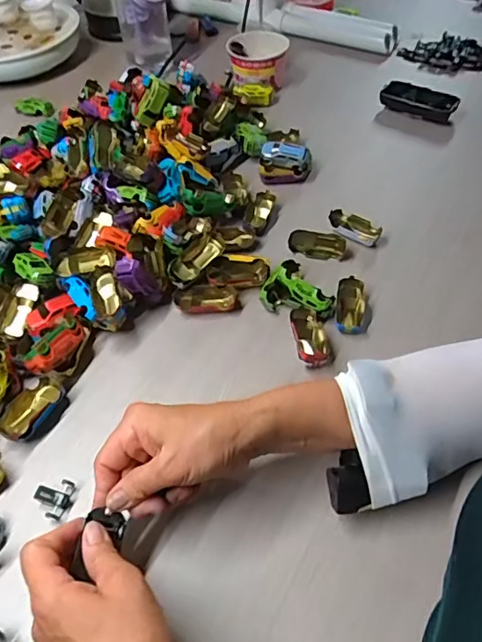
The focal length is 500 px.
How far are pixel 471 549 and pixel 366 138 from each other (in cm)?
58.3

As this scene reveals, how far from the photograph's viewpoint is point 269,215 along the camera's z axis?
0.610 m

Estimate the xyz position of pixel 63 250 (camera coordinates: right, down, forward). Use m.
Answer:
(-0.189, -0.075, 0.529)

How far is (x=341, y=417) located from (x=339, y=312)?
0.173 meters

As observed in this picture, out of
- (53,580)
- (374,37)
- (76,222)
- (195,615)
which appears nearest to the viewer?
(53,580)

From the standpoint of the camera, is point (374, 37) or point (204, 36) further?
point (204, 36)

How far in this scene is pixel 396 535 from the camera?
38.1 cm

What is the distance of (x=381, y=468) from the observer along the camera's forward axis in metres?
0.361

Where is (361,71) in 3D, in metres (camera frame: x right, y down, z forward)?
(0.185, -0.385, 0.766)

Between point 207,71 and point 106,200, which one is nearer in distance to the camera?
point 106,200

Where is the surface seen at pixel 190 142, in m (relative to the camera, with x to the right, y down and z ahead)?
(-0.065, -0.231, 0.642)

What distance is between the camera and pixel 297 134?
2.278 feet

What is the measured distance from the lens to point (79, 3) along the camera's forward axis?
37.51 inches

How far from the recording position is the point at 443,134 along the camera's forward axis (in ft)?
2.217

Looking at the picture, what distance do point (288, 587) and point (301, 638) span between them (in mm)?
33

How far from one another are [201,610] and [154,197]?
1.393 feet

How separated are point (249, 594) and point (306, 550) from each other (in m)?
0.053

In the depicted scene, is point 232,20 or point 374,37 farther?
point 232,20

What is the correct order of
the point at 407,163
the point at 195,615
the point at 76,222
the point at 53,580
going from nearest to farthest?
1. the point at 53,580
2. the point at 195,615
3. the point at 76,222
4. the point at 407,163

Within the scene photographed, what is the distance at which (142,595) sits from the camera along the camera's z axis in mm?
298

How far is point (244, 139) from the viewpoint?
0.668 m

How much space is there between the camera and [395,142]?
0.687 meters

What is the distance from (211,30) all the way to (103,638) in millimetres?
970
